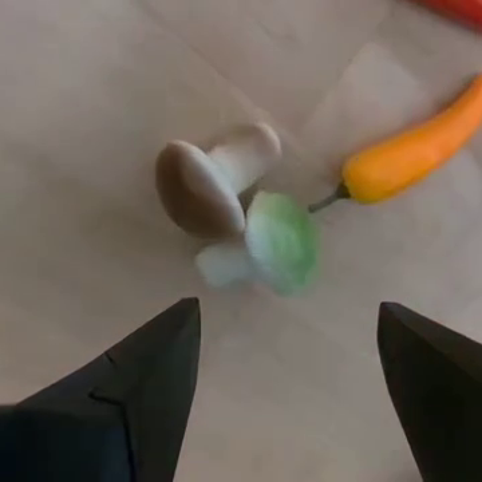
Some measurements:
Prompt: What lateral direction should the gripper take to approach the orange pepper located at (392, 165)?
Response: right

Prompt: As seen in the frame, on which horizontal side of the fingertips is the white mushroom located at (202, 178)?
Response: left

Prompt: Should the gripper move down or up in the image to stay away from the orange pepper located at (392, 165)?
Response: down

